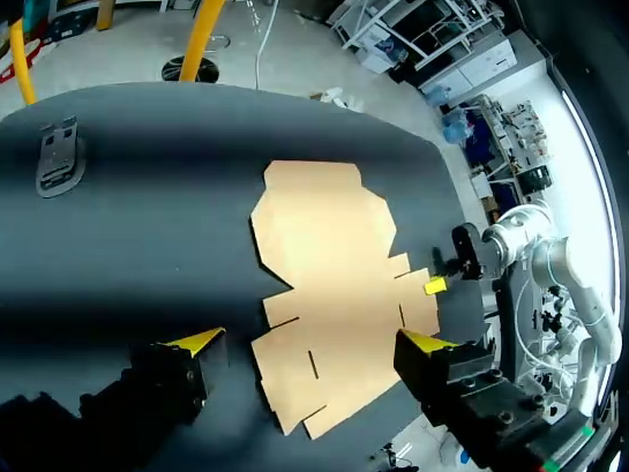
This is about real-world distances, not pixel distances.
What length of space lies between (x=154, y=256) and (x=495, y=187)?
467.3 centimetres

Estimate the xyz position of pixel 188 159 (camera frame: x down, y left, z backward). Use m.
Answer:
(-0.099, 0.160, -0.272)

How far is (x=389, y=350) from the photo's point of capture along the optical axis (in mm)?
370

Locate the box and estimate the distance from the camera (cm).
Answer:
[329, 274], 34.1 cm

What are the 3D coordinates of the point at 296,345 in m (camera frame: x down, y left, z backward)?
(0.138, 0.023, -0.285)

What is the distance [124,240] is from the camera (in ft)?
0.678

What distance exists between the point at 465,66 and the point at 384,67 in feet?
5.053

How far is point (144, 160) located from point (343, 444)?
19.33 inches

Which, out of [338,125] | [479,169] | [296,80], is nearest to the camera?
[338,125]

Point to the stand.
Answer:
[58, 159]

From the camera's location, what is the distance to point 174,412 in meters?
0.048

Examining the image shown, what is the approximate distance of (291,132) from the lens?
1.245 ft

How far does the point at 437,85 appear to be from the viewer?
299.1cm

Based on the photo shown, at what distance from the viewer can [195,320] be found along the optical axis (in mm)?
231

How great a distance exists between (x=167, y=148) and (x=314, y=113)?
27.9 cm

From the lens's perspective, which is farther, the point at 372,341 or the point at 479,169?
the point at 479,169

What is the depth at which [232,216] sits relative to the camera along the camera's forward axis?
287 millimetres

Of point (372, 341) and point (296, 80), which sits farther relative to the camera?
point (296, 80)

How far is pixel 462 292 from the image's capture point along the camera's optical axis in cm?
57.8
